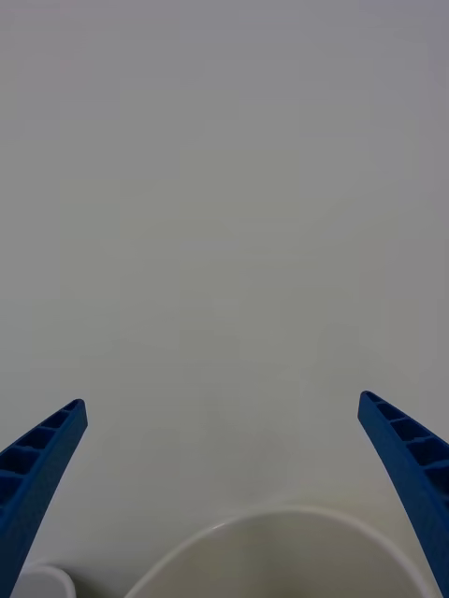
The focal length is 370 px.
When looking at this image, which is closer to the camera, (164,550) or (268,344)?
(268,344)

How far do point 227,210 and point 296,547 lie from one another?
0.805 feet

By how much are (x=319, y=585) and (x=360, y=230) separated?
0.814 ft

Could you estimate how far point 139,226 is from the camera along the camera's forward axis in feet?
0.84

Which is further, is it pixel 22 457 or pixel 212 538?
pixel 212 538

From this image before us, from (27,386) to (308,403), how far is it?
212 mm

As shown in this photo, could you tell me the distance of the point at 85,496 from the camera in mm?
293

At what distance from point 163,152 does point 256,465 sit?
0.23 meters

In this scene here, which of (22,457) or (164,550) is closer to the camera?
(22,457)

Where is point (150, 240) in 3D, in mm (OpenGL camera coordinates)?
(-51, 41, -255)

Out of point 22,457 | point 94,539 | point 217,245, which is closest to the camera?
point 22,457

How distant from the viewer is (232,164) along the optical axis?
0.24 meters

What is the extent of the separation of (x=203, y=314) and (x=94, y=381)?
9.9 cm

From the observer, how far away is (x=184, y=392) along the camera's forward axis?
26.3 cm

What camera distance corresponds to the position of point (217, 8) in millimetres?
237

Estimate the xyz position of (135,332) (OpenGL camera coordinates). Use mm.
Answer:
(-63, -23, -262)

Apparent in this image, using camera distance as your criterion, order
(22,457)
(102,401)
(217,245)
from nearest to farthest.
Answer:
(22,457) → (217,245) → (102,401)

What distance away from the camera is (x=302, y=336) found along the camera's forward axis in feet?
0.80

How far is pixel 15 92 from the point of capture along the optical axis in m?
0.26

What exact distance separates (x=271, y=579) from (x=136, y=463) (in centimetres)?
13.4

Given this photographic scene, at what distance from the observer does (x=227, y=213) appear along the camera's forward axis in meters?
0.24

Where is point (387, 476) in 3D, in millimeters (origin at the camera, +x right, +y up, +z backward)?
(115, -125, -255)

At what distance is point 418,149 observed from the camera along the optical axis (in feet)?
0.73
